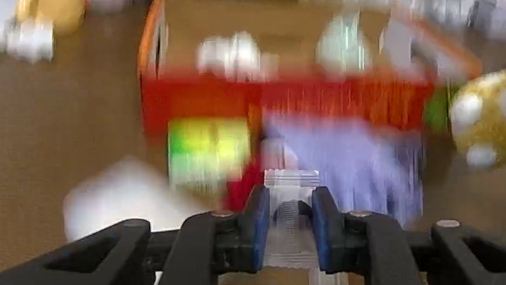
camera proximity the green packet @ (207, 151) vs the white plastic tub @ (115, 205)	the white plastic tub
the green packet @ (207, 151) est. width	6.3 centimeters
the green packet @ (207, 151) distance from the purple cloth pouch @ (348, 162)	10.6 centimeters
